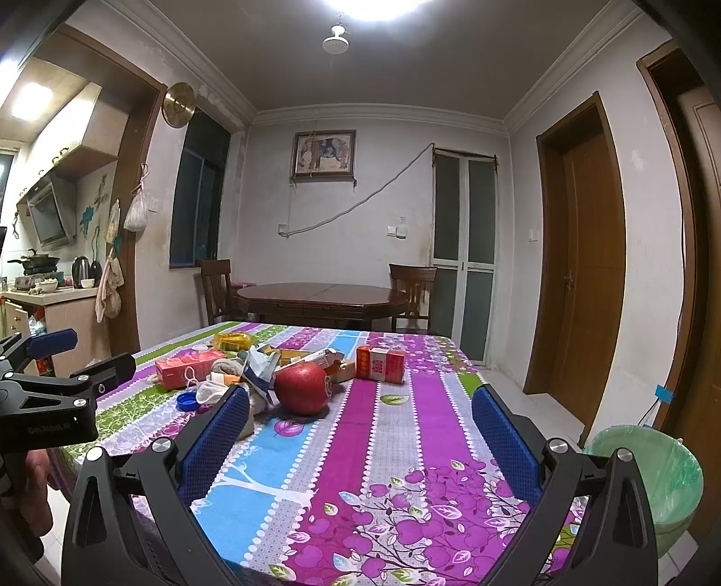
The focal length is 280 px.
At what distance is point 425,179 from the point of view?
2408mm

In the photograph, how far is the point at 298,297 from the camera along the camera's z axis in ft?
4.89

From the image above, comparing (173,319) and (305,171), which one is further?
(305,171)

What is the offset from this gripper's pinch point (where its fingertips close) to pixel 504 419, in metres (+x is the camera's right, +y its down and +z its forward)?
(0.048, 0.002, -0.049)

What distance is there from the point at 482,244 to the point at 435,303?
2.534 feet

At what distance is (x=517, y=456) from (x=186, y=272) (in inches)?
89.72

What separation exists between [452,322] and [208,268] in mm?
2276

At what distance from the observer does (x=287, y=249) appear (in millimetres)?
2552

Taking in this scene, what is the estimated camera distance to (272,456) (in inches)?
9.46

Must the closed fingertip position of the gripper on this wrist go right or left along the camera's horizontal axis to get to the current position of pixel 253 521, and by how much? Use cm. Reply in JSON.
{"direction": "left", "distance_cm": 8.2}

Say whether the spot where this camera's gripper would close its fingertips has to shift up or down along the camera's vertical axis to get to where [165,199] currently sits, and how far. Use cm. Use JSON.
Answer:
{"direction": "up", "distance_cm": 77.6}

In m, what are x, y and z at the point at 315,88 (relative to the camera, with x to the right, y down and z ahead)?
(-0.415, -2.048, 1.952)

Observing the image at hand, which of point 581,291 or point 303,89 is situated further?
point 303,89

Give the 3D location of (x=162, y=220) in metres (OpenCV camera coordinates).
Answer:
(-1.347, -0.597, 1.460)

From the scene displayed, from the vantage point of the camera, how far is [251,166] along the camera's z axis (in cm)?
244.5

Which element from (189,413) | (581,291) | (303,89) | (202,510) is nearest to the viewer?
(202,510)

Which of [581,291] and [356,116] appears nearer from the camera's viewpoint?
[581,291]

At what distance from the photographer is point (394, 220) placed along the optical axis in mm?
2474

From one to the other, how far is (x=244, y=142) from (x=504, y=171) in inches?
108.21

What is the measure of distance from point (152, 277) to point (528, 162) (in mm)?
3199

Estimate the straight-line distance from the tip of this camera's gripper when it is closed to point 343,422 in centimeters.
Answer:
21.9

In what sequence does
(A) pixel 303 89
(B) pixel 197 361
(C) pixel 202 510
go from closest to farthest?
(C) pixel 202 510 → (B) pixel 197 361 → (A) pixel 303 89

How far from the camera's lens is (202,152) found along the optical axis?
1.85 metres

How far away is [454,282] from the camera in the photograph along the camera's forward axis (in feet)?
8.48

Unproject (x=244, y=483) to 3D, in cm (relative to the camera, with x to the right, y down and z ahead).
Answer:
(-10.3, 15.7, 19.4)

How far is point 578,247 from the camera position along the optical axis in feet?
5.31

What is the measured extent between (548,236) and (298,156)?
94.45 inches
